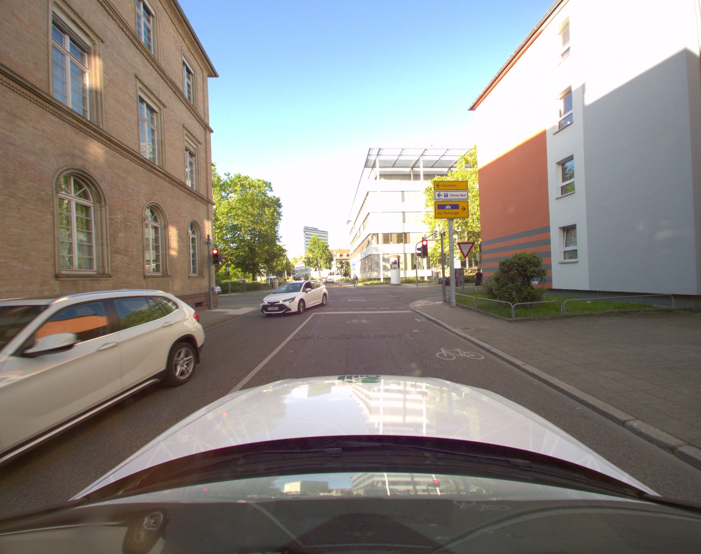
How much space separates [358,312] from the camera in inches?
435

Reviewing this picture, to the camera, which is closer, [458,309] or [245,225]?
[458,309]

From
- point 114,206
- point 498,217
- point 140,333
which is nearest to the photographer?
point 140,333

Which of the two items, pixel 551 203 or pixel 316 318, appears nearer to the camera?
pixel 316 318

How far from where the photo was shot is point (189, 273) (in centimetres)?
1254

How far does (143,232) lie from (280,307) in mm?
5553

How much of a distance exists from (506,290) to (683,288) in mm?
4422

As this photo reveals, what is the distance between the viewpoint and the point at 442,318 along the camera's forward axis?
29.3ft

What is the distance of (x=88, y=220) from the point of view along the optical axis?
7.65 meters

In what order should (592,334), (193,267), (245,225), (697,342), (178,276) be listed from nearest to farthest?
1. (697,342)
2. (592,334)
3. (178,276)
4. (193,267)
5. (245,225)

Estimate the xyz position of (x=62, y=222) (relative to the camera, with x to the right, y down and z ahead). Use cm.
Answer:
(-741, -133, 664)

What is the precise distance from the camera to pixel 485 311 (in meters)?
9.02

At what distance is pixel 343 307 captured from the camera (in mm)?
12790

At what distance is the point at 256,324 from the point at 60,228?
18.1 ft

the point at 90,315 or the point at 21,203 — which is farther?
the point at 21,203

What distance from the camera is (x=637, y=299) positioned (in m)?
8.71

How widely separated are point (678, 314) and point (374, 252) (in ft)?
133

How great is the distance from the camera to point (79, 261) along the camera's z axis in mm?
7187

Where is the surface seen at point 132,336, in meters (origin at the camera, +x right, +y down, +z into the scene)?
(-2.79, 0.75, 3.29)

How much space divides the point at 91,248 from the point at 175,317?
6.23 m

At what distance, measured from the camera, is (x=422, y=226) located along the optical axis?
4798 cm

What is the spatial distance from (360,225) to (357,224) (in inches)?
380

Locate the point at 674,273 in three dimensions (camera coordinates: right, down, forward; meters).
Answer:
(9.27, -0.05, 7.63)
